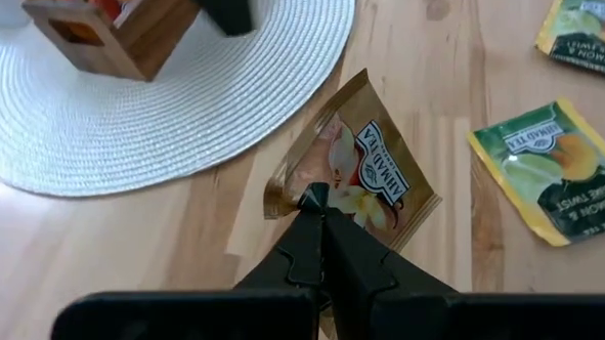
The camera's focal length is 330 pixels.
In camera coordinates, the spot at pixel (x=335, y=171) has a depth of 11.0 cm.
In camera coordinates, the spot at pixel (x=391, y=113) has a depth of 22.1 cm.
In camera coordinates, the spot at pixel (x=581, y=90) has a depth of 20.9 cm.
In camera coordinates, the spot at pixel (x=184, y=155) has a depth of 22.5 cm.
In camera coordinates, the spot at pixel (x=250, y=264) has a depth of 18.5 cm.
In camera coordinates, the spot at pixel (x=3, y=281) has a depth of 20.0 cm.
